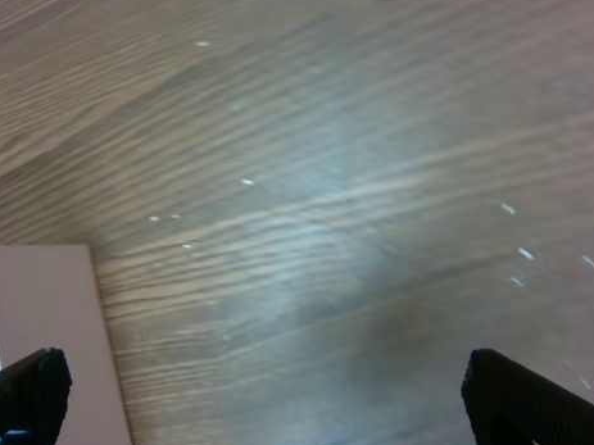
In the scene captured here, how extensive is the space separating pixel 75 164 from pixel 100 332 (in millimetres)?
132

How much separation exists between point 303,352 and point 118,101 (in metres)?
0.23

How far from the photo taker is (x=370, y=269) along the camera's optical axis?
0.920ft

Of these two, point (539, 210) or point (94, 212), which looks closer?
point (539, 210)

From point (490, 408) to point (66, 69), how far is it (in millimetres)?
360

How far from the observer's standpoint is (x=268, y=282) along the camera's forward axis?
289mm

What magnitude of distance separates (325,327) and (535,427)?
213 millimetres

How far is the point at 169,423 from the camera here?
294 millimetres

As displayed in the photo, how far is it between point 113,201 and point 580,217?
31.4 centimetres

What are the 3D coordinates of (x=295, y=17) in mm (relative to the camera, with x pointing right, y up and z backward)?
(-2, 145, -294)

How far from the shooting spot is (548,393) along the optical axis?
0.07 meters

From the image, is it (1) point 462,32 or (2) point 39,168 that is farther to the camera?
(2) point 39,168

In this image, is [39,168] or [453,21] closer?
[453,21]

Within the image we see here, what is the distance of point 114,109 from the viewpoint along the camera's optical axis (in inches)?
12.22

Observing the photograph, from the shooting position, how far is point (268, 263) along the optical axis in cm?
28.9

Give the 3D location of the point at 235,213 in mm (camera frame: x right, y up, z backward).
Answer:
(-44, 6, -294)

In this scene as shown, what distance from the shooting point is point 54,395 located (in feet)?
0.28

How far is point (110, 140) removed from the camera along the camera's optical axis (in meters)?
0.31

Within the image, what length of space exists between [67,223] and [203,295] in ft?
0.41

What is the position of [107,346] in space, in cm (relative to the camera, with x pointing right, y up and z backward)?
(-14.1, -9.3, -29.8)

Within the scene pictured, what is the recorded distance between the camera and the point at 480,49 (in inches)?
10.91
